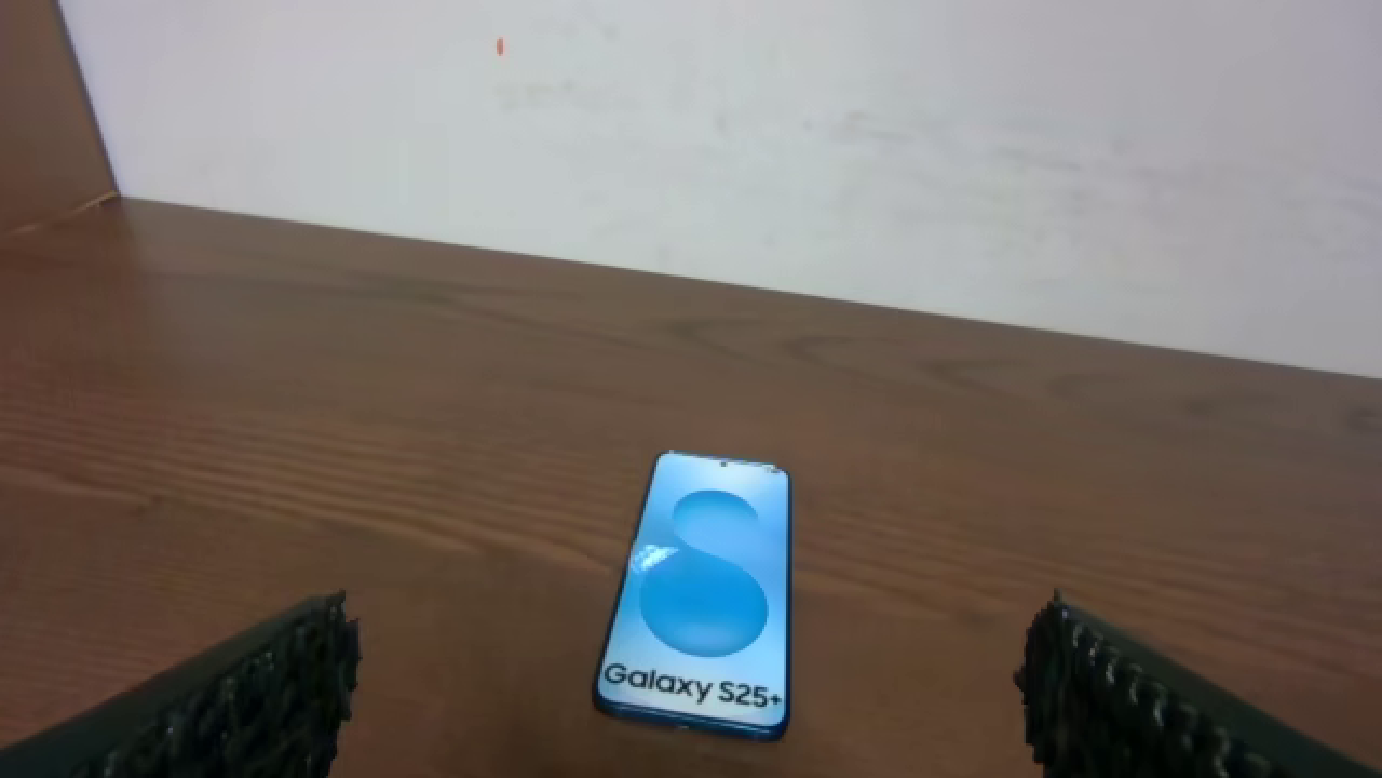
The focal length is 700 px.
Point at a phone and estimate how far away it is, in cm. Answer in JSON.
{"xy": [694, 671], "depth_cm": 27.2}
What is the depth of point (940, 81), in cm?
52.4
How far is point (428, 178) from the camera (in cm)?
59.3
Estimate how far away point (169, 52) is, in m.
0.560
